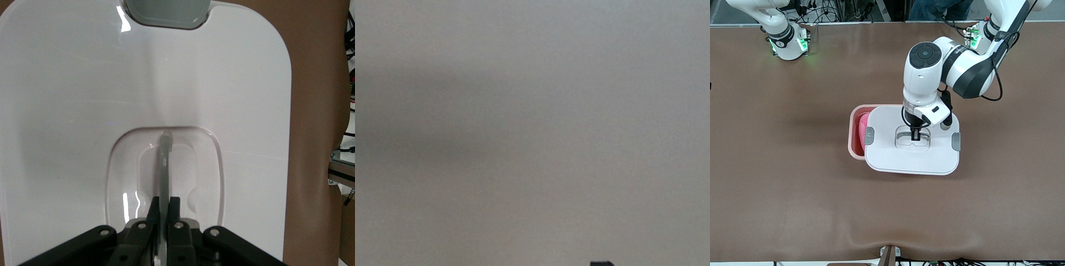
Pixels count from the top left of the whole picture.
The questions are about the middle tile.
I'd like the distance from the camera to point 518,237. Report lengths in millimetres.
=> around 679 mm
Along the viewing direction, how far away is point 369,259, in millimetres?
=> around 687 mm
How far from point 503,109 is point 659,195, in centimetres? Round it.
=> around 25 cm
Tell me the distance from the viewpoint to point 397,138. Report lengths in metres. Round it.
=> around 0.64 m
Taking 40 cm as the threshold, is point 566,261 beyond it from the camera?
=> yes
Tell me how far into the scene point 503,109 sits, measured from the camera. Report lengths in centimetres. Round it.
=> around 63 cm
